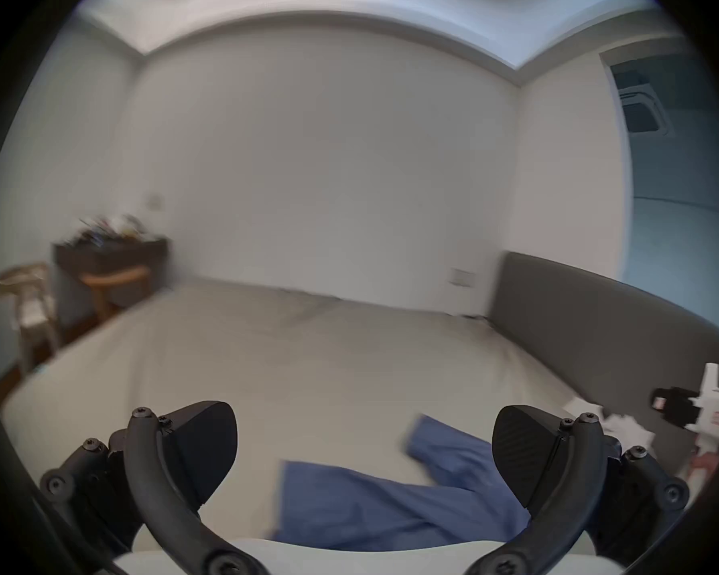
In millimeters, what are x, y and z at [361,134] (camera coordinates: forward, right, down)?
(1140, 4, -891)

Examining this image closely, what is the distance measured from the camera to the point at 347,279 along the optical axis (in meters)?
1.35

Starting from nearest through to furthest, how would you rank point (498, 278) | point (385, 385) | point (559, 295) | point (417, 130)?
point (385, 385)
point (559, 295)
point (417, 130)
point (498, 278)

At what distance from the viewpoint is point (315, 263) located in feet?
4.34

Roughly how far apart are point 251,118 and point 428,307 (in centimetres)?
166.7

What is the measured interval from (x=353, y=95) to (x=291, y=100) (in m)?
0.38

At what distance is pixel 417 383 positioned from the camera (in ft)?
2.31

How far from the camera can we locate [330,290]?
1366mm

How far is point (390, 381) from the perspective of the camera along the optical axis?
2.303 ft

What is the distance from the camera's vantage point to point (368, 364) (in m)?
0.78

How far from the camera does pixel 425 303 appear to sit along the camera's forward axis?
4.630ft

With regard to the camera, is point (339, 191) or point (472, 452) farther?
point (339, 191)

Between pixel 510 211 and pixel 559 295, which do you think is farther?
pixel 510 211

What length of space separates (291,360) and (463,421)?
1.889 ft

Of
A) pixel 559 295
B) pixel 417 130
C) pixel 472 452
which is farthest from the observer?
pixel 417 130

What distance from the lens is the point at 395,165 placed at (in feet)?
3.93

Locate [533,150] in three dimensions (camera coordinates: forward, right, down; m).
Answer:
(1.033, 1.136, -0.913)

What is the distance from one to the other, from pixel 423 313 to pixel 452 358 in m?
0.54

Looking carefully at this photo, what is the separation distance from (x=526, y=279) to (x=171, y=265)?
230.9cm

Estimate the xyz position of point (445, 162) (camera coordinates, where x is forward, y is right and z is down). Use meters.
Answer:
(1.197, 0.520, -0.764)

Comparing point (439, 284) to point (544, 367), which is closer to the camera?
point (544, 367)

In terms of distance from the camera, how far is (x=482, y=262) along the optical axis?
135.6 cm

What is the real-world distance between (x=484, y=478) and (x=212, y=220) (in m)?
1.72
